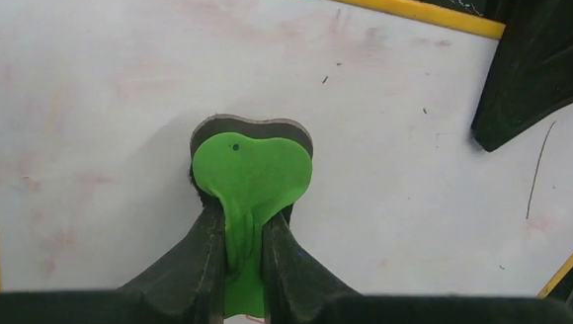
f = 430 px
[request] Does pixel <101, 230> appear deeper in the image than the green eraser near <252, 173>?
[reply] yes
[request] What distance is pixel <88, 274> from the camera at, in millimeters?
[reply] ~194 millimeters
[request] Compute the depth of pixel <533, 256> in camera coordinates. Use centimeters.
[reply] ~24.5 centimeters
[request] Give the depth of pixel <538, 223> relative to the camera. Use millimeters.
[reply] ~230 millimeters
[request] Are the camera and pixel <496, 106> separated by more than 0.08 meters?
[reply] yes
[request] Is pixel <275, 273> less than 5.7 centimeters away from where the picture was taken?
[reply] no
